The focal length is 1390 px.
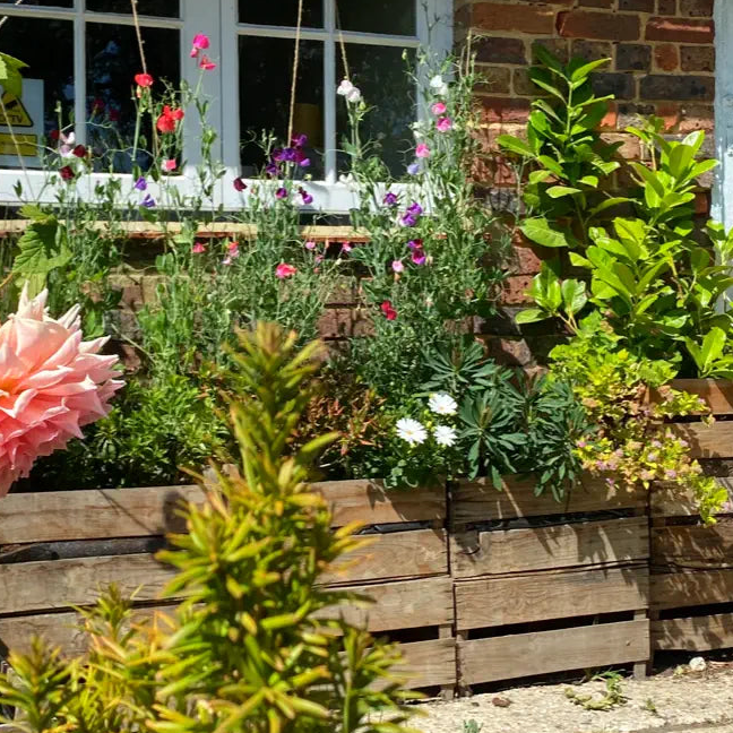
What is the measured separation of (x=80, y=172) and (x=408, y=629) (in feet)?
5.81

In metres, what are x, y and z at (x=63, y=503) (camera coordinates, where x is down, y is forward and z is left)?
(0.38, 3.84, 0.84)

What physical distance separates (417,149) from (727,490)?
1583mm

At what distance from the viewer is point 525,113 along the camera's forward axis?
16.8 feet

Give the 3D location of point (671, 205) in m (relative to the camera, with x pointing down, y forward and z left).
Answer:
(-0.57, 4.98, -1.08)

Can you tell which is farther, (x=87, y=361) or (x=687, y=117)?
(x=687, y=117)

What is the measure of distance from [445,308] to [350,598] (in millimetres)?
3308

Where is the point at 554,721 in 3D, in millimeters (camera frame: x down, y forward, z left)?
(1043, 4153, -553)

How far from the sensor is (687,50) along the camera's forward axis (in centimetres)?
548

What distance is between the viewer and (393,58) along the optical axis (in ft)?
17.0

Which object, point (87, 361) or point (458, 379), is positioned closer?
point (87, 361)

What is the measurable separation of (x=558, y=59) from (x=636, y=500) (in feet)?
5.53

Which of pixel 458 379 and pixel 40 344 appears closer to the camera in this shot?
pixel 40 344

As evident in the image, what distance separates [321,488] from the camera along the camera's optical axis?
4169 millimetres

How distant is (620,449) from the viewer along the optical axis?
4494 mm

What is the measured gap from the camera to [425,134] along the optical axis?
15.9 feet

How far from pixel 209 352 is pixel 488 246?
113cm

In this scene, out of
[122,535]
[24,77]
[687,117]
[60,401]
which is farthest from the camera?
[687,117]

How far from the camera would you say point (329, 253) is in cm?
490

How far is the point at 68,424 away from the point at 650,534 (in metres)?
3.61

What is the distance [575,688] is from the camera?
14.7 ft

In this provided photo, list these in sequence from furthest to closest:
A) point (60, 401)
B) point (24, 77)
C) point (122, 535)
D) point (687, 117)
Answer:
point (687, 117), point (24, 77), point (122, 535), point (60, 401)

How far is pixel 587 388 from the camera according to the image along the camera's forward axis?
4.56 meters
